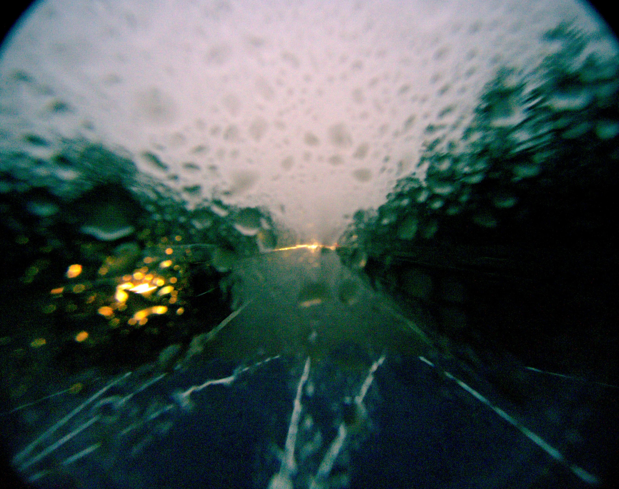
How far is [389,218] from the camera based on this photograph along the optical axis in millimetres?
76078

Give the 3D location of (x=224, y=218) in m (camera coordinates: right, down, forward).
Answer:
(-17.98, -5.84, 45.15)

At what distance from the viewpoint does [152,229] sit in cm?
3706

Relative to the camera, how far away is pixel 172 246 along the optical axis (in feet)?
73.7

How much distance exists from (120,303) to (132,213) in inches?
1736

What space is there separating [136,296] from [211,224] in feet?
148

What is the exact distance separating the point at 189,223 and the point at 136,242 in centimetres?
2796

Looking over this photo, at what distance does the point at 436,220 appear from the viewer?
2094 inches

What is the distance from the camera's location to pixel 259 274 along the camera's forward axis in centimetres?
1269

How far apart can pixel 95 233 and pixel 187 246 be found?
36.7 m

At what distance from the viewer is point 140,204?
3593 cm

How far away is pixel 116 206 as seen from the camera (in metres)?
40.7

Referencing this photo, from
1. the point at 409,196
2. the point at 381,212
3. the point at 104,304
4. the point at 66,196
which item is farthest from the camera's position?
the point at 381,212

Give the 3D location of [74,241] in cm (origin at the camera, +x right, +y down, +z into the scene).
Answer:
(-3146, -71, 2897)

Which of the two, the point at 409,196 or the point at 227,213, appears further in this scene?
the point at 409,196

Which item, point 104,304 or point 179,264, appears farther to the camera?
point 179,264

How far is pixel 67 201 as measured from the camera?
3059 cm

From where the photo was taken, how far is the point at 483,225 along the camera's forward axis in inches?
1504

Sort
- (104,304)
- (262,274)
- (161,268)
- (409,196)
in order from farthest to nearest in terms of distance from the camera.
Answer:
1. (409,196)
2. (262,274)
3. (161,268)
4. (104,304)

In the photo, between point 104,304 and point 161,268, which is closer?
point 104,304

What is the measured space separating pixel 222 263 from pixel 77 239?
33.9 m

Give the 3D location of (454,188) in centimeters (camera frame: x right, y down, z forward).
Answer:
(4556, -1864, 6878)

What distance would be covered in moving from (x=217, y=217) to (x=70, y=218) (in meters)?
22.3
